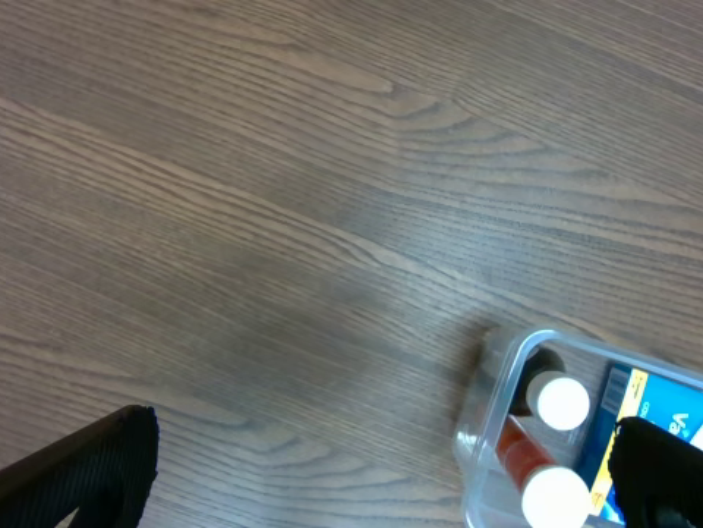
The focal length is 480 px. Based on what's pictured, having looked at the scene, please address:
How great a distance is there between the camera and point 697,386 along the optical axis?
358mm

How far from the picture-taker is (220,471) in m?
0.370

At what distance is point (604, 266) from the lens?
368mm

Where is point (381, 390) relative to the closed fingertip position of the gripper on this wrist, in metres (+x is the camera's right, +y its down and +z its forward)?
(0.018, 0.065, 0.274)

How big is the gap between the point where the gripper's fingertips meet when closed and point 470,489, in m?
0.242

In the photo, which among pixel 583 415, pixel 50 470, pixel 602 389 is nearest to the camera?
pixel 50 470

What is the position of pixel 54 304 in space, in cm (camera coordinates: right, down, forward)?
(-22.2, 3.0, 37.1)

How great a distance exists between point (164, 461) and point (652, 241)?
16.57 inches

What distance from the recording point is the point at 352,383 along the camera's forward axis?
369mm

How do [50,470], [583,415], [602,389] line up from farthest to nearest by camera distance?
1. [602,389]
2. [583,415]
3. [50,470]

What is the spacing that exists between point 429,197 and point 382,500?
240 millimetres

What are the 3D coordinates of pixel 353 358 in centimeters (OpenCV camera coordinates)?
(0.2, 7.3, 36.9)

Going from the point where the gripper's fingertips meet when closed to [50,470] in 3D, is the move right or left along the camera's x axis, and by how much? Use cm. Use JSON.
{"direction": "left", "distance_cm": 4.8}

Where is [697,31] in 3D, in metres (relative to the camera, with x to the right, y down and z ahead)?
(0.284, -0.190, 0.368)

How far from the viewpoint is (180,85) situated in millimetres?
371

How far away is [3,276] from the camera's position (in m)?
0.371

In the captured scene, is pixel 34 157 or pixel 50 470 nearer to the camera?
pixel 50 470

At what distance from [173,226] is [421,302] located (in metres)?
0.198

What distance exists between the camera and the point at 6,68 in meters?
0.372

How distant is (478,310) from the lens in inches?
14.53

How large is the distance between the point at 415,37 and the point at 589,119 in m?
0.154

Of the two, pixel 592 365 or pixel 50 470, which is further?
pixel 592 365

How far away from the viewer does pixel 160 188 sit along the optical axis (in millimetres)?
371

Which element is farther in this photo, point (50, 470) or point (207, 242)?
point (207, 242)

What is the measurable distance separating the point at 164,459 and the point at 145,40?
0.320m

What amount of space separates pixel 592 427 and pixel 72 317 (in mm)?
406

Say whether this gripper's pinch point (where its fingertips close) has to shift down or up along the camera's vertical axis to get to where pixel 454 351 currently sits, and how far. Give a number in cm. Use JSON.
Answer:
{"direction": "down", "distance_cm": 3.4}
